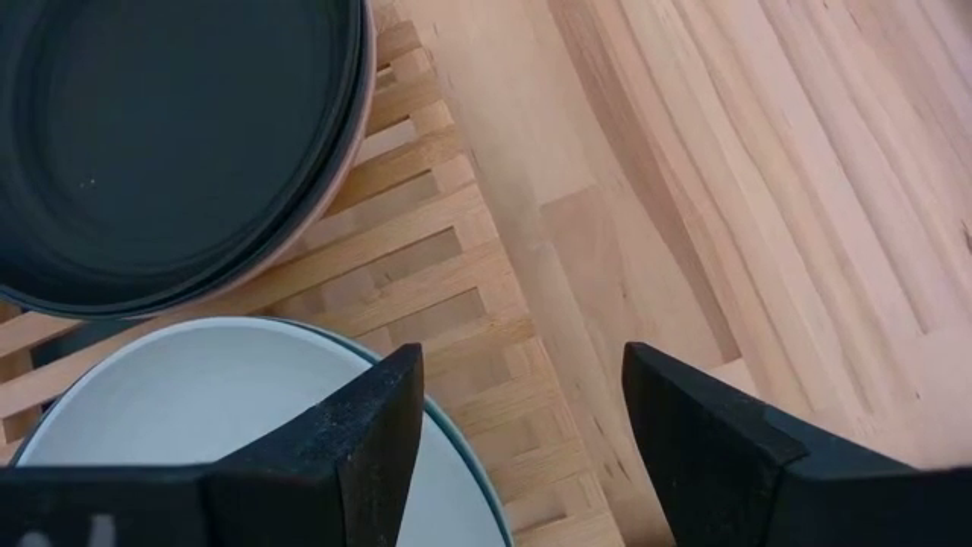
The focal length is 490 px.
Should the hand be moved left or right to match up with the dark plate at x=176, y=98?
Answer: Left
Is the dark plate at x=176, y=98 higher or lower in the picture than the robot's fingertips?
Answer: Higher
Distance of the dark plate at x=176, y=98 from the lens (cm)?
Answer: 20.5 cm
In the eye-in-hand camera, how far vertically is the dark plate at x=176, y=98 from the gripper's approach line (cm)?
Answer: Up 5.4 cm
